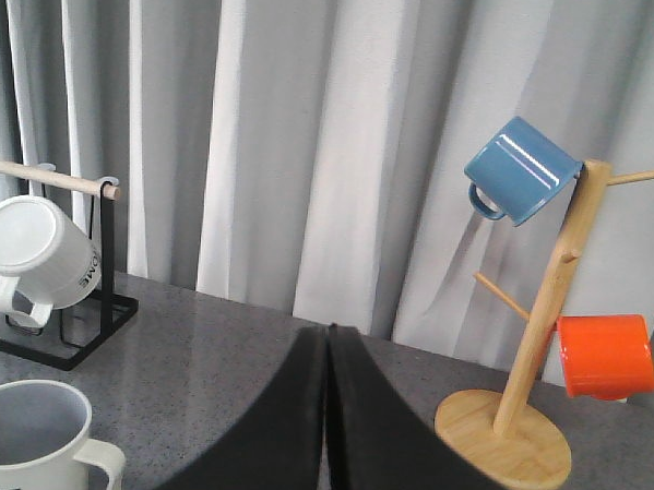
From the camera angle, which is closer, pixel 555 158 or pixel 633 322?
pixel 555 158

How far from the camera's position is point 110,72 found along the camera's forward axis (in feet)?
2.21

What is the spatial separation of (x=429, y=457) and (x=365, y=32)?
21.78 inches

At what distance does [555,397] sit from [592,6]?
1.375 ft

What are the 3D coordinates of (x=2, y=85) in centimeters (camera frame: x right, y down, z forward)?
(-41.6, -20.4, 69.0)

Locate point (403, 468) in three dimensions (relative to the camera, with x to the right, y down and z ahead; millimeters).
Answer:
(9, 27, 65)

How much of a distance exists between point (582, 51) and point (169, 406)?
1.737 feet

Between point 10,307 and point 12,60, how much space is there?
0.38m

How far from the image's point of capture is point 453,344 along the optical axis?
66.2 centimetres

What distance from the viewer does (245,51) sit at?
0.58 meters

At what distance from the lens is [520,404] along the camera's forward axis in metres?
0.52

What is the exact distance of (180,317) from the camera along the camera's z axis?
659 millimetres

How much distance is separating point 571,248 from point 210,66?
45.1 cm

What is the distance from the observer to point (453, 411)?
555 mm

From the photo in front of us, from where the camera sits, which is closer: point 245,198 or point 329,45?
point 329,45

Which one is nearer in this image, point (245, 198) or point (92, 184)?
point (92, 184)

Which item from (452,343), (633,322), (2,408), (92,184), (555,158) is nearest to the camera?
(2,408)

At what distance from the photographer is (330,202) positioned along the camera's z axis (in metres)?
0.64

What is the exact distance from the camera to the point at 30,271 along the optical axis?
1.539ft

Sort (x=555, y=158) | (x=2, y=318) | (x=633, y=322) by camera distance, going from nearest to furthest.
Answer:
(x=555, y=158)
(x=633, y=322)
(x=2, y=318)

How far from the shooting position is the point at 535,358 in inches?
19.59

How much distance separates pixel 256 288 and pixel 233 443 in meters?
0.66

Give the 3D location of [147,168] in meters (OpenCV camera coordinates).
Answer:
(-0.224, -0.096, 0.672)
